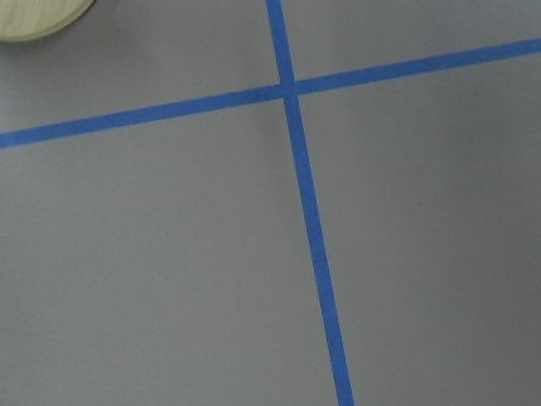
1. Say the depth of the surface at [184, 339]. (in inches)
14.9
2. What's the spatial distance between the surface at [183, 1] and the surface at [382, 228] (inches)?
8.0
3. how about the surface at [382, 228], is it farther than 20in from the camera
No
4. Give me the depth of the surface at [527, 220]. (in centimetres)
38.1
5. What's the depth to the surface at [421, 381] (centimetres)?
37.0
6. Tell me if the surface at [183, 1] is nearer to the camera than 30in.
Yes
